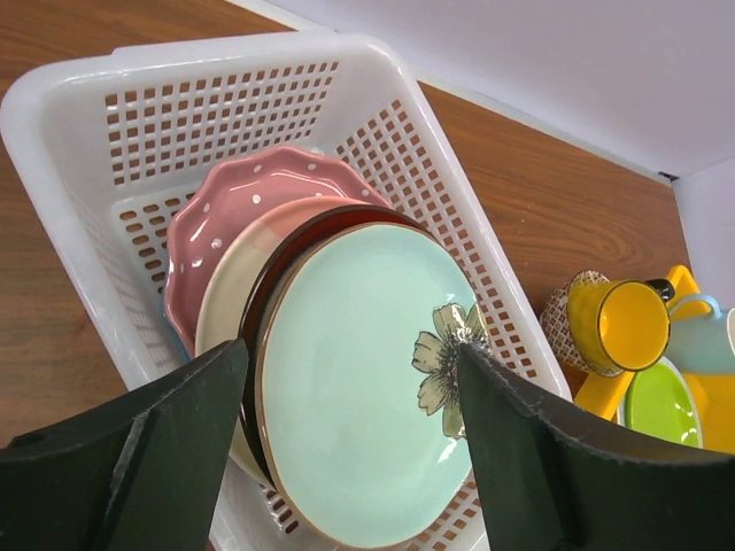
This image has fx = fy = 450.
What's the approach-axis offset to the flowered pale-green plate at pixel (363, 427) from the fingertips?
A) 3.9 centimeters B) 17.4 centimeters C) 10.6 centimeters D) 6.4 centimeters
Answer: A
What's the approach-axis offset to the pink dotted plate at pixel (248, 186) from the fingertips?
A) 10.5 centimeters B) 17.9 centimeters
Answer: B
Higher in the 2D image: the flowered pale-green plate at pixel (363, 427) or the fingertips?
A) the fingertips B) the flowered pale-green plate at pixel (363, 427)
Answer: A
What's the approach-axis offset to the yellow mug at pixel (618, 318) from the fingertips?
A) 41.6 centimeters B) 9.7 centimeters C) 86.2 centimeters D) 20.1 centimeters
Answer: D
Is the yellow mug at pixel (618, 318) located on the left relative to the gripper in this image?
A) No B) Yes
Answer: A
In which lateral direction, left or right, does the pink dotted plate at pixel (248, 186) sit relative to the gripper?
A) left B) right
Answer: A
